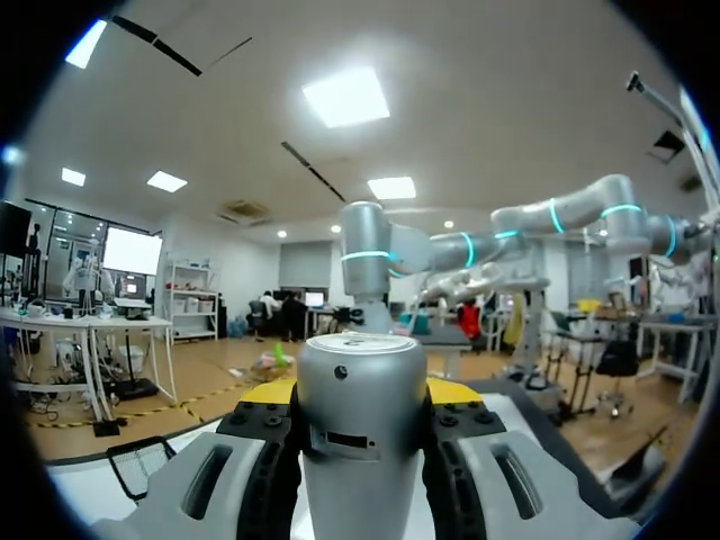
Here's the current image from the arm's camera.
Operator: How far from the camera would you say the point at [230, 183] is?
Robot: 9.6 feet
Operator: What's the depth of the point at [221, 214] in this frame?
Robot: 13.3 feet
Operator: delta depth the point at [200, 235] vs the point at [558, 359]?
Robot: 7.8 feet
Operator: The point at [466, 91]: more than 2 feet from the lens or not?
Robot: yes
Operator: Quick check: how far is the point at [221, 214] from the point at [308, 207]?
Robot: 6.2 feet
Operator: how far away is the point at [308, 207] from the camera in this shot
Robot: 13.1 feet
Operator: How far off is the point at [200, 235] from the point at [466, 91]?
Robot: 16.9 feet
